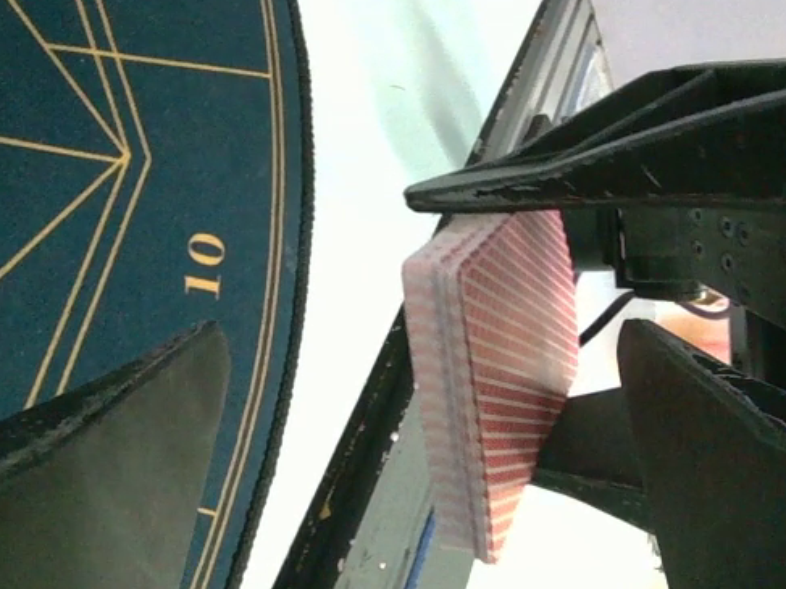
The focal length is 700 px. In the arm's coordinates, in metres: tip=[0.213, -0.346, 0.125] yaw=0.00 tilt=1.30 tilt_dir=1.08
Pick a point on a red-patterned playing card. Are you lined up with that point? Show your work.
Red-patterned playing card: at (486, 275)
Where the gripper would land if it went straight down: (416, 330)
Gap right in the picture ~ -0.005 m, after correcting for the viewing angle (in raw pixels, the point is right of the landing spot)
Gap up in the picture ~ 0.011 m
Picture right, in the arm's axes = (cos(yaw), sin(yaw)) = (cos(0.00), sin(0.00)) = (1.000, 0.000)
Picture up, in the arm's axes = (-sin(yaw), cos(yaw)) = (0.000, 1.000)
Move = gap right * picture right + gap up * picture up = -0.005 * (1.000, 0.000) + 0.011 * (0.000, 1.000) = (-0.005, 0.011) m
Target = tip + move = (0.213, -0.346) + (-0.005, 0.011) = (0.208, -0.335) m
Length of the move = sqrt((-0.005)**2 + 0.011**2) = 0.012 m
Lined up (within 0.02 m)? 0.012 < 0.02, so yes
